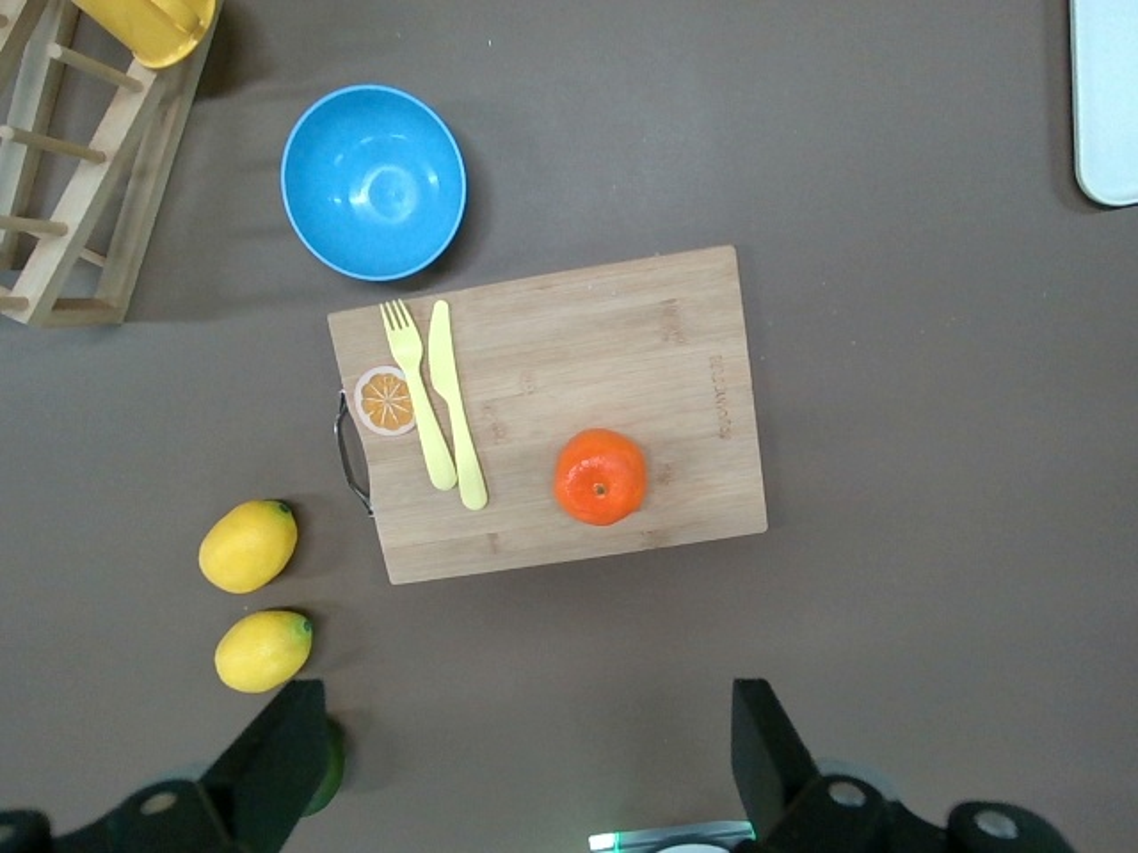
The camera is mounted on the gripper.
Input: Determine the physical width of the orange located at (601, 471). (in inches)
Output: 2.7 in, roughly.
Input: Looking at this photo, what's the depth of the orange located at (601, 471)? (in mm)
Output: About 509 mm.
